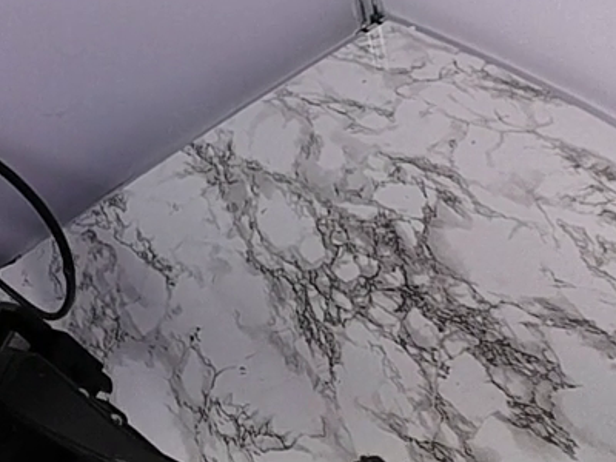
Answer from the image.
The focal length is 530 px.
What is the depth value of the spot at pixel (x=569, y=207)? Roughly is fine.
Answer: It's about 0.48 metres away.
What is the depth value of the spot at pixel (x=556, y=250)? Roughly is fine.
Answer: It's about 0.45 metres away.
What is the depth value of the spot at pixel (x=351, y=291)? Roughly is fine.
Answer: It's about 0.47 metres away.
